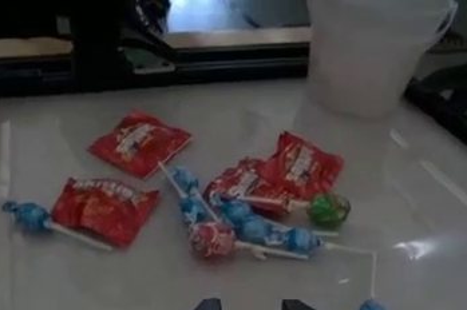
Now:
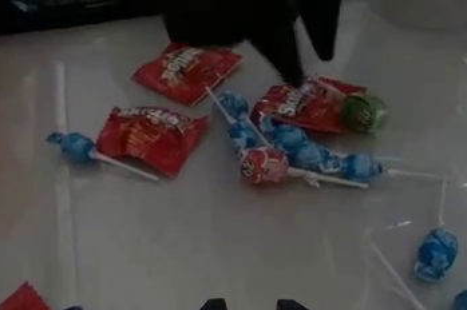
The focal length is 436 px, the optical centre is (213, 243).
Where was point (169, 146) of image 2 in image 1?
[122, 218]
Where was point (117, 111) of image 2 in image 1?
[72, 182]
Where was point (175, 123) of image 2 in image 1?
[129, 196]
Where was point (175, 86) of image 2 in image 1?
[129, 159]
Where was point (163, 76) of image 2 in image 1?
[118, 150]
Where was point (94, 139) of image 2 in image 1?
[49, 209]
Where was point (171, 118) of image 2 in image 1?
[125, 191]
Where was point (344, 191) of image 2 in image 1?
[287, 263]
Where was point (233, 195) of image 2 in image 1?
[184, 266]
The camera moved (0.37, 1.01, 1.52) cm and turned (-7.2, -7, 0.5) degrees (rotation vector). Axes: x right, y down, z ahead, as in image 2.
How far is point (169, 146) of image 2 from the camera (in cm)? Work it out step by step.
In image 1: (122, 218)
Lens distortion: small
Without the rotation = (122, 218) rotated by (7.2, 7, -0.5) degrees = (175, 164)
Disparity in y = 164 - 146 = 18 px
Pixels from centre = 164 - 243 = -79 px
Depth = (focal length · move down - pixels from centre · move ahead) / disparity = (436 · 1.01 - (-79) · 1.52) / 18 = (440.36 - (-120.08)) / 18 = 560.44 / 18 = 31.1 cm
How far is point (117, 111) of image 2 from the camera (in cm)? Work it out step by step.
In image 1: (72, 182)
Lens distortion: small
Without the rotation = (72, 182) rotated by (7.2, 7, -0.5) degrees = (125, 129)
Disparity in y = 129 - 111 = 18 px
Pixels from centre = 129 - 243 = -114 px
Depth = (focal length · move down - pixels from centre · move ahead) / disparity = (436 · 1.01 - (-114) · 1.52) / 18 = (440.36 - (-173.28)) / 18 = 613.64 / 18 = 34.1 cm
